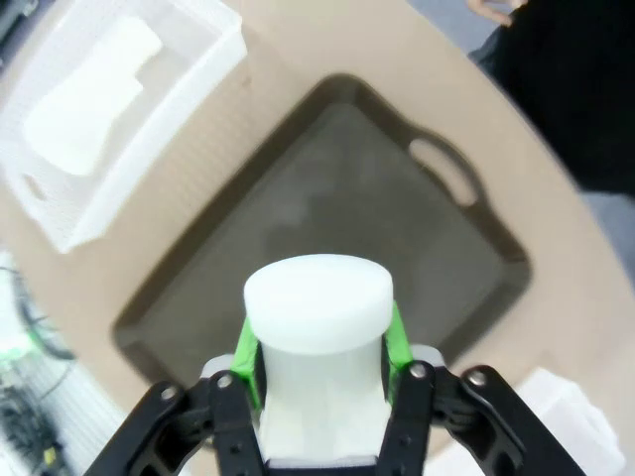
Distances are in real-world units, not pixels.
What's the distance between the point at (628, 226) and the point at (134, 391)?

167.1 centimeters

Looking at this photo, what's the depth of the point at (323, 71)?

33.3 centimeters

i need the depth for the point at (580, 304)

33.8 centimeters

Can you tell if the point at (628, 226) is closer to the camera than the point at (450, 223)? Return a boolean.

false

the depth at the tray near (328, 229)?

34.9 centimeters

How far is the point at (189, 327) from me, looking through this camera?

37.3 centimeters

